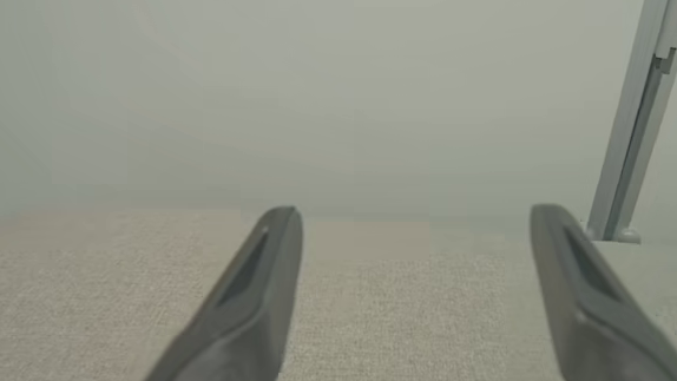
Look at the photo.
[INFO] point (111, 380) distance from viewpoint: 308 millimeters
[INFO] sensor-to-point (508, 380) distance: 303 millimeters
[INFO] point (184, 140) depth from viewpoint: 767 millimeters
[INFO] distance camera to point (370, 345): 333 millimeters
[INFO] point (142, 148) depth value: 777 millimeters
